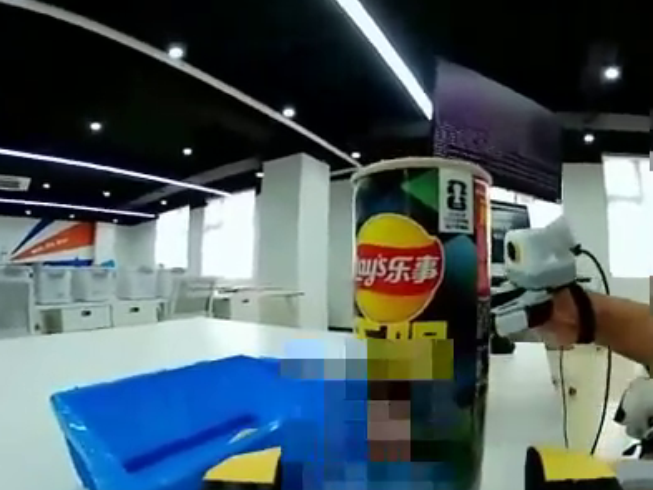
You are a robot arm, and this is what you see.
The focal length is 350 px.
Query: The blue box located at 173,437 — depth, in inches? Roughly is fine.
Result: 10 inches
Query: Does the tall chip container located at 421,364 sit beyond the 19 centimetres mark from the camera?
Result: No
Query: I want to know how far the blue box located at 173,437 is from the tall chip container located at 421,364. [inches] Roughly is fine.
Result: 10 inches
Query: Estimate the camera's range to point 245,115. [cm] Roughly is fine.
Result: 396 centimetres
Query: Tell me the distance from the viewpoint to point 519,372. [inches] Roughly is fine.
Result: 18 inches
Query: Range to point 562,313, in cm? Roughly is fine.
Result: 31 centimetres
